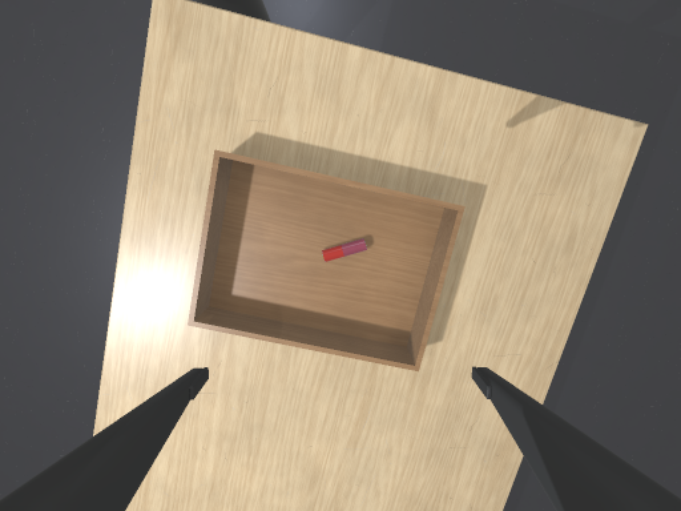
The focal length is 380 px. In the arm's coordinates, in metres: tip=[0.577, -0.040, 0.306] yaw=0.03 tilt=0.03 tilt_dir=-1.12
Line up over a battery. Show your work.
Battery: at (343, 250)
Going straight down, the gripper lands at: (336, 248)
Error right in the image ≈ 0.008 m
Error up in the image ≈ -0.002 m
Image right, in the arm's axes = (cos(yaw), sin(yaw)) = (cos(0.03), sin(0.03)) = (1.000, 0.030)
Image up, in the arm's axes = (-sin(yaw), cos(yaw)) = (-0.030, 1.000)
Move = error right × image right + error up × image up = 0.008 × (1.000, 0.030) + (-0.002) × (-0.030, 1.000) = (0.008, -0.002) m
Goal = tip + move = (0.577, -0.040) + (0.008, -0.002) = (0.585, -0.042) m
Distance to move = √(0.008² + (-0.002)²) = 0.008 m
Lined up to begin with (within 0.02 m)? 0.008 < 0.02, so yes
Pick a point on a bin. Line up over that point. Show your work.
Bin: at (291, 277)
Going straight down, the gripper lands at: (336, 248)
Error right in the image ≈ -0.053 m
Error up in the image ≈ -0.036 m
Image right, in the arm's axes = (cos(yaw), sin(yaw)) = (cos(0.03), sin(0.03)) = (1.000, 0.030)
Image up, in the arm's axes = (-sin(yaw), cos(yaw)) = (-0.030, 1.000)
Move = error right × image right + error up × image up = -0.053 × (1.000, 0.030) + (-0.036) × (-0.030, 1.000) = (-0.052, -0.038) m
Goal = tip + move = (0.577, -0.040) + (-0.052, -0.038) = (0.525, -0.078) m
Distance to move = √((-0.052)² + (-0.038)²) = 0.064 m
Lined up to begin with (within 0.02 m)? 0.064 ≥ 0.02, so no
